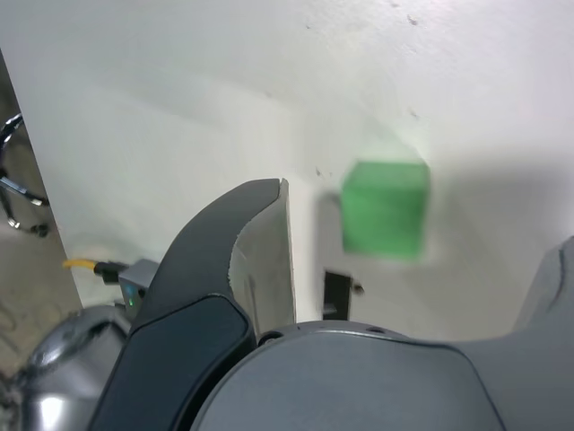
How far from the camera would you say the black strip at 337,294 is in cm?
Roughly 25.5 cm from the viewpoint.

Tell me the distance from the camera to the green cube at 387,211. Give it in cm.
Estimated at 17.1 cm.

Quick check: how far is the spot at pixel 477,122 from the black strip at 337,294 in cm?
That's roughly 14.4 cm.

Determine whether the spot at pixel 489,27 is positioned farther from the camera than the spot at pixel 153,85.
No

